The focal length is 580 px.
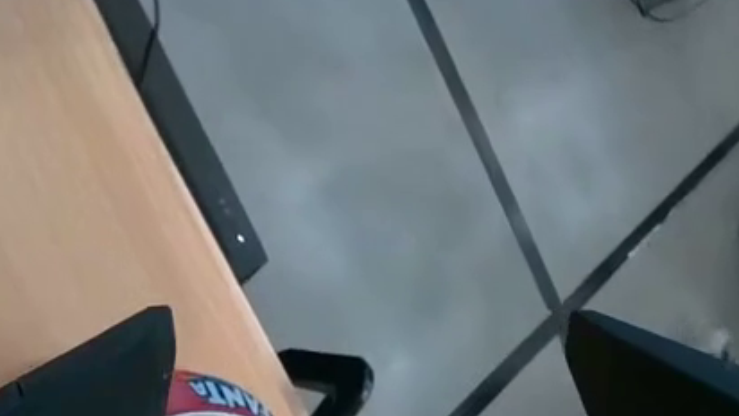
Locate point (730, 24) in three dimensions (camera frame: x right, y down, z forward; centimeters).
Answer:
(183.4, -93.4, 311.0)

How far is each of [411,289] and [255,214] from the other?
495 mm

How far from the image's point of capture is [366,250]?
1.517 metres

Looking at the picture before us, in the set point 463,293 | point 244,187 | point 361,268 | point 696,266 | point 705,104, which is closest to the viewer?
point 244,187

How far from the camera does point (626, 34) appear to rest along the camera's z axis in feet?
8.105

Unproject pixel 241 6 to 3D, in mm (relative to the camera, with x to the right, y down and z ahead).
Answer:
(-313, -488, 1408)

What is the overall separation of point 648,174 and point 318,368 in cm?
231.6

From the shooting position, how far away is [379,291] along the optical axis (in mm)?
1521

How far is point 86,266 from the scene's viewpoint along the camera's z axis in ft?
0.672

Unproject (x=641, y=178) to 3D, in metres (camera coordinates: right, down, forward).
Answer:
(1.069, -0.114, 2.376)

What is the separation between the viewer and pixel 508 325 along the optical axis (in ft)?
5.880

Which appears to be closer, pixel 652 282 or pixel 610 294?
pixel 610 294

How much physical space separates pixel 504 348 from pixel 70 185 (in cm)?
170.4

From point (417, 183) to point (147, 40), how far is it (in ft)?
3.280

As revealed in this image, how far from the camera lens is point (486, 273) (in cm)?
177.2

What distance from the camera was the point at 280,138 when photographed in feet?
4.638

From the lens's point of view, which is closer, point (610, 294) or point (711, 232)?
point (610, 294)

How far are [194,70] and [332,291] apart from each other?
61.4 cm

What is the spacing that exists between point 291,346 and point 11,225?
1197 millimetres

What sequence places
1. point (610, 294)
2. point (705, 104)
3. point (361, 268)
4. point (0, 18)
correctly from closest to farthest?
point (0, 18)
point (361, 268)
point (610, 294)
point (705, 104)

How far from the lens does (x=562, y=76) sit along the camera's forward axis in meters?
2.161

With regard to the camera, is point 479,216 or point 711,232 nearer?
point 479,216

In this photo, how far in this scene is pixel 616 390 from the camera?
9.4cm
